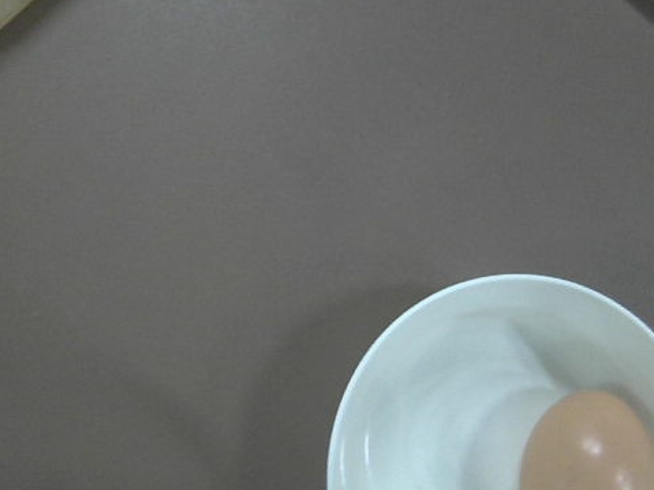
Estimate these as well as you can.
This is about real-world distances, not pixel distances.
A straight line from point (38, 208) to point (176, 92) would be 0.069 m long.
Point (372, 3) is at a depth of 0.261 m.
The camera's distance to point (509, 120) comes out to 0.258 m.
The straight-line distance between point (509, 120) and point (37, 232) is 0.191 m.
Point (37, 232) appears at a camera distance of 0.241 m.
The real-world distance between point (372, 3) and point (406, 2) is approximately 0.014 m.
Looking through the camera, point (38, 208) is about 0.242 m away.
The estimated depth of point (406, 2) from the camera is 0.262 m.
